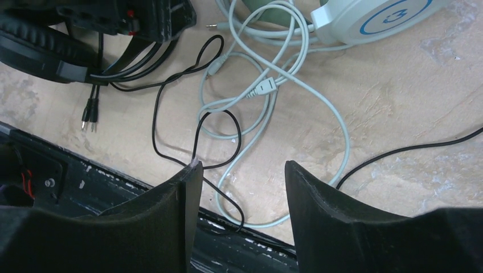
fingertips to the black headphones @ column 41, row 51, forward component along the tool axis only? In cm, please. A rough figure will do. 16cm.
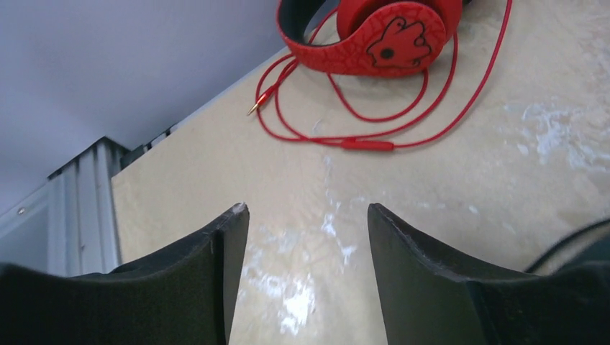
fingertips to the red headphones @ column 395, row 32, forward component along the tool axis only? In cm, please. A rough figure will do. 12cm.
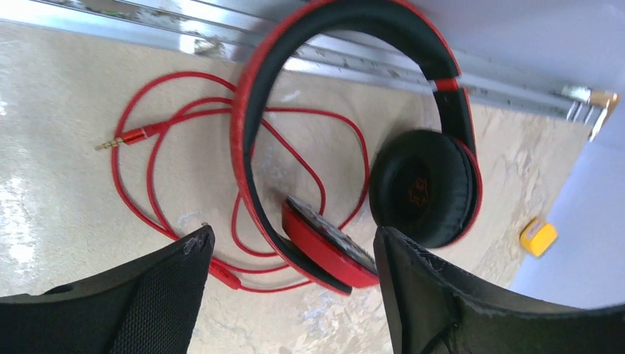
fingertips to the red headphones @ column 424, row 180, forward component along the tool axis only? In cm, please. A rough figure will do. 7cm.
